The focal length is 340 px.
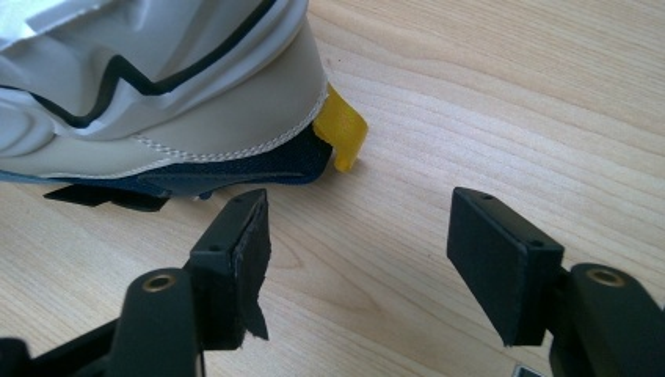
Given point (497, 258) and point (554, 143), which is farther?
point (554, 143)

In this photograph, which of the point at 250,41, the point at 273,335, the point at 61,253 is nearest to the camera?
the point at 250,41

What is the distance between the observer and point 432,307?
149mm

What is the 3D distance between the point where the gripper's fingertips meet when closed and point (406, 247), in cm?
5.6

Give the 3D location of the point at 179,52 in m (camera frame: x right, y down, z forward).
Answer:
(-0.031, -0.027, 0.069)

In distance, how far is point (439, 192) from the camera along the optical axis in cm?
16.3

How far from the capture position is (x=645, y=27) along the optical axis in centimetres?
17.7

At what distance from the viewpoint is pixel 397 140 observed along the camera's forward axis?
0.172m

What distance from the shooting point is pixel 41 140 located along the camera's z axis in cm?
10.6

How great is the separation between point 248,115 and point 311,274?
8.6 centimetres

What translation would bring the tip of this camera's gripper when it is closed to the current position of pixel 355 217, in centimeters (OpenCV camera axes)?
(0.2, 0.7, 5.1)

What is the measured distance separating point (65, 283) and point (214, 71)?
0.515ft

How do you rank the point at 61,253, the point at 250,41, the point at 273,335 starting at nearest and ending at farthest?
1. the point at 250,41
2. the point at 273,335
3. the point at 61,253

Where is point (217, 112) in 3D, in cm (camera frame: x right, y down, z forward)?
(-3.1, -2.1, 9.3)

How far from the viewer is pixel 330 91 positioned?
0.127 metres

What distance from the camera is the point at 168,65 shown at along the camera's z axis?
71mm

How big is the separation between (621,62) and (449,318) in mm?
157

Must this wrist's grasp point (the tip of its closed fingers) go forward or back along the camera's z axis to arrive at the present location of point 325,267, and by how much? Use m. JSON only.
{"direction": "forward", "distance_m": 0.046}

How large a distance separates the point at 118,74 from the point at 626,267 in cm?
19.6

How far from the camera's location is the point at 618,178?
6.17 inches

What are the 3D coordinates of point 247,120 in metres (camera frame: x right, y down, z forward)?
(-0.025, -0.020, 0.100)

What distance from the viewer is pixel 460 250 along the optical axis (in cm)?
9.7

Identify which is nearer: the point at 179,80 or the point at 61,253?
the point at 179,80

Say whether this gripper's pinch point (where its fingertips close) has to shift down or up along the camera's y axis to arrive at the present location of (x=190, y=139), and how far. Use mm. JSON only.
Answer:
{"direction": "up", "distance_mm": 21}

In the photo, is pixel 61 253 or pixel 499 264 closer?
pixel 499 264

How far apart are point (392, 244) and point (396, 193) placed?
24 millimetres
